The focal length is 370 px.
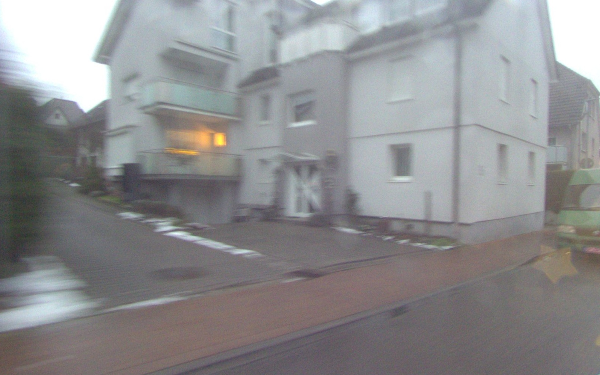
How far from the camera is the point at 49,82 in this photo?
461 cm

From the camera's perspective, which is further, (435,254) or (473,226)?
(473,226)

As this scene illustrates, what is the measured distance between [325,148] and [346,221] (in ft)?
8.75

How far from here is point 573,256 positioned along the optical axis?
9552 millimetres

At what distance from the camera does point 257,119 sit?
17.9 meters

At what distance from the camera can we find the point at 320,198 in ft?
44.5

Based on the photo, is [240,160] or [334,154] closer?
[334,154]

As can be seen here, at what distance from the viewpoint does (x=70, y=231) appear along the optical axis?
9.33 meters

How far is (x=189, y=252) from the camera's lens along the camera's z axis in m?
7.86

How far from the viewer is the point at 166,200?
16607 mm

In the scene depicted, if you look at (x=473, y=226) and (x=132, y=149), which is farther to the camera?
(x=132, y=149)

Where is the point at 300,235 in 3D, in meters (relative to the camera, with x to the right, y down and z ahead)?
(0.00, 1.33, 10.85)

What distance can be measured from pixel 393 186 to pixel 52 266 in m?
9.81

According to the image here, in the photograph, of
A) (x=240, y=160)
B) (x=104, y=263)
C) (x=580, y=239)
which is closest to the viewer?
(x=104, y=263)

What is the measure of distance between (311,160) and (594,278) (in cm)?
908

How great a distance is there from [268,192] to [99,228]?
834cm

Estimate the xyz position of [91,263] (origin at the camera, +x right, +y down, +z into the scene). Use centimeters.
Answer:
(-361, 126, 646)

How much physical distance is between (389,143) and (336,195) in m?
2.56

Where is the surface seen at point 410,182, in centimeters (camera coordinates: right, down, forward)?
(359, -14, 1220)

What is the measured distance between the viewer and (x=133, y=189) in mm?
16858

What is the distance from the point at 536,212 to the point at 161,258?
14532 mm

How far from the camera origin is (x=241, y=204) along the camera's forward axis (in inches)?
730

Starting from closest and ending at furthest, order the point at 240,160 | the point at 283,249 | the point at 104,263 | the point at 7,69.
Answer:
the point at 7,69
the point at 104,263
the point at 283,249
the point at 240,160
